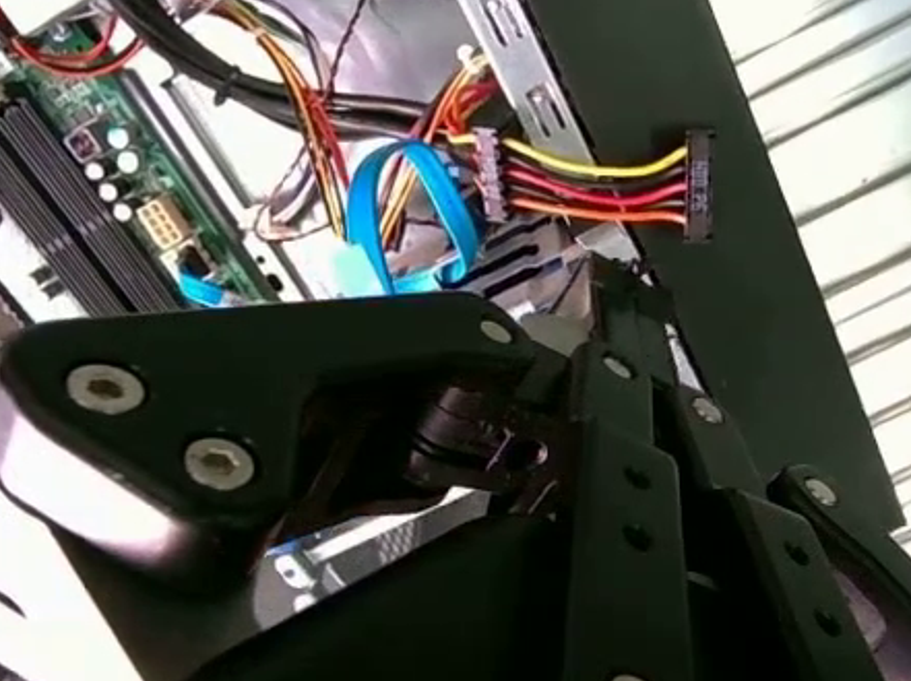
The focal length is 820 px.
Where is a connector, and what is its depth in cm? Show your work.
Pixel: (701, 137)
Edges: (700, 131), (700, 240)
Size in the image = 240 − 131 = 109 px
True size ≈ 2.3 cm
Distance = focal length × true size ÷ size in the image = 820 × 2.3 ÷ 109 = 17.3 cm
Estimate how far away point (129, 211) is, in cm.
32.9
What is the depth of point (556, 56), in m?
0.178
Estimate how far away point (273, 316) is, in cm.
9.4
